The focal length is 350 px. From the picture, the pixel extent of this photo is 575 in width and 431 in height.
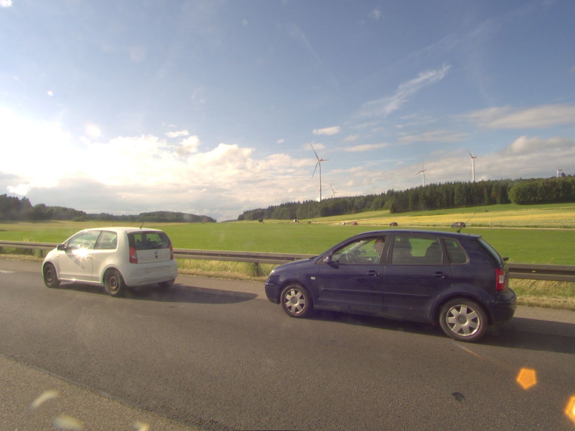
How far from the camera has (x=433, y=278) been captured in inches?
193

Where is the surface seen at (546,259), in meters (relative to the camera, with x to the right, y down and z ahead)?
(20.28, 3.33, 28.82)

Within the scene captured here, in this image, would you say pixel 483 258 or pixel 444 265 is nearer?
pixel 483 258

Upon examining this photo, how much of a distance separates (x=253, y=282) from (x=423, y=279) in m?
5.35

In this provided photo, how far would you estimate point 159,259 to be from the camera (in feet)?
25.9

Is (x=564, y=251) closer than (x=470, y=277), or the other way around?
(x=470, y=277)

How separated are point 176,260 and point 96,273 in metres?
1.77

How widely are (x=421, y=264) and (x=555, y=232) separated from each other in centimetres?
7582

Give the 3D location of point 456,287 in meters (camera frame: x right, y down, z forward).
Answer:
(2.22, 0.92, 4.77)

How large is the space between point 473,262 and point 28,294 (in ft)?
27.8

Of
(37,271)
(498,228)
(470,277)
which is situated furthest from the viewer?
(498,228)

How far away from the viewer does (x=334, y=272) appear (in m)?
5.52

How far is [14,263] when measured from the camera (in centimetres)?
1358

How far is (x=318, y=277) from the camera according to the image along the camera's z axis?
5613 millimetres

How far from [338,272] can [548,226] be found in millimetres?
90705

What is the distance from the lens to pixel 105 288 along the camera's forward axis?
8242mm

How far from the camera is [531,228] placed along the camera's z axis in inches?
3216

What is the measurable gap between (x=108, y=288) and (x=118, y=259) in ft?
2.21

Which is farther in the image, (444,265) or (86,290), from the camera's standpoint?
(86,290)

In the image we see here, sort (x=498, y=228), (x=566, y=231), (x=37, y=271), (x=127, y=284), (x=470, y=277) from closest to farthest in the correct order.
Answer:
(x=470, y=277) → (x=127, y=284) → (x=37, y=271) → (x=566, y=231) → (x=498, y=228)

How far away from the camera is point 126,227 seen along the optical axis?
794 centimetres

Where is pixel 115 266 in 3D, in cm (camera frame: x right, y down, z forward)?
(-366, 104, 730)

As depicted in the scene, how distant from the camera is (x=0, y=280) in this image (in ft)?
30.4
